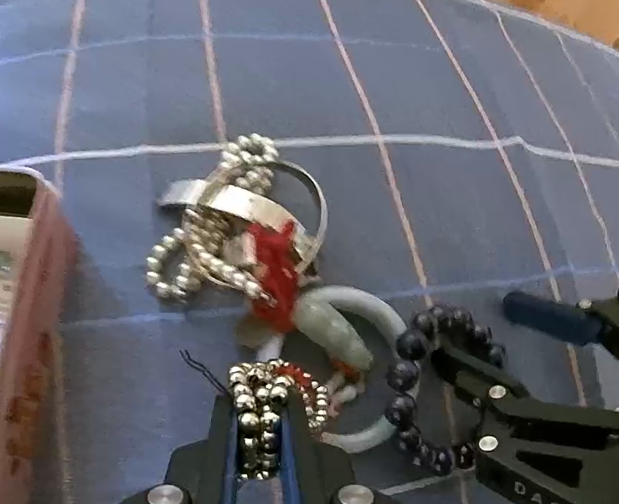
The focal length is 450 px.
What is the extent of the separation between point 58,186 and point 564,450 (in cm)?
25.1

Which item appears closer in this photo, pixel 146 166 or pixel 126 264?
pixel 126 264

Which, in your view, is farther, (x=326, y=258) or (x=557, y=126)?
(x=557, y=126)

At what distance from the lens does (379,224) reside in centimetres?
23.5

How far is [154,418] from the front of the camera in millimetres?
171

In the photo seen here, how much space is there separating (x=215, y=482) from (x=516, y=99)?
34.0 cm

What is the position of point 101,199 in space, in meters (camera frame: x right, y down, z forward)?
(-0.102, -0.028, 0.206)

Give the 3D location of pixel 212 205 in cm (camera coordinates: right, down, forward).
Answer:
(-4.3, -2.1, 20.0)

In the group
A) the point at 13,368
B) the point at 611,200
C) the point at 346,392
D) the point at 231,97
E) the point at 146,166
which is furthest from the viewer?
the point at 611,200

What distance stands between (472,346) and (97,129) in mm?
230

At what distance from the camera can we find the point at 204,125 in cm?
23.7

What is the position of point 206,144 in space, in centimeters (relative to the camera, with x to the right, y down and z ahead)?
(-5.4, -5.8, 23.3)

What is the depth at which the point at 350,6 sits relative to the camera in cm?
31.1

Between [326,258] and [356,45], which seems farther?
[356,45]

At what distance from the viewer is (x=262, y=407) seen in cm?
11.4

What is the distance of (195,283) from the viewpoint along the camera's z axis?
0.195 metres

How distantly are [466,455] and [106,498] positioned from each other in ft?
0.532

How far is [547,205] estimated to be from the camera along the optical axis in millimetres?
273

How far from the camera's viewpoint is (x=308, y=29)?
0.290m

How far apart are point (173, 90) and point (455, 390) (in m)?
0.218

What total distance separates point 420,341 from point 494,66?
0.258m

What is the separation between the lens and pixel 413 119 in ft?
0.896

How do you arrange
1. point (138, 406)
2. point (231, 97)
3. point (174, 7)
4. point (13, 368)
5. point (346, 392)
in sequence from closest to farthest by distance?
point (13, 368) < point (138, 406) < point (346, 392) < point (231, 97) < point (174, 7)
